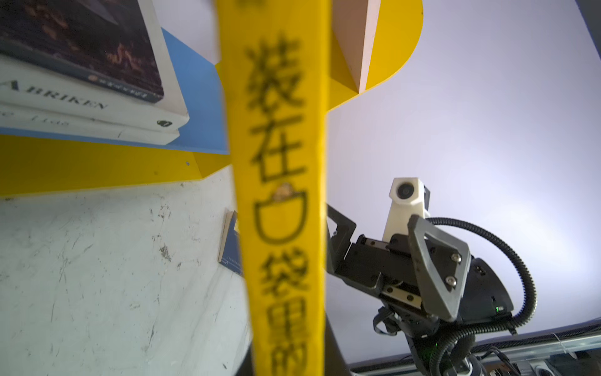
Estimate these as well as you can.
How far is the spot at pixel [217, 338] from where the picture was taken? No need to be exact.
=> approximately 39 cm
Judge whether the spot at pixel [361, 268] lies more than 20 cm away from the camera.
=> yes
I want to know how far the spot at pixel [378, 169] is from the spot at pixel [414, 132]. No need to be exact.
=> approximately 14 cm
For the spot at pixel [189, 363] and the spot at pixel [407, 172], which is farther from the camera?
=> the spot at pixel [407, 172]
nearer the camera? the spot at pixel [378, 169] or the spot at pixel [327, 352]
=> the spot at pixel [327, 352]
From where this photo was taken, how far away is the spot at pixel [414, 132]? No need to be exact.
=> approximately 61 cm
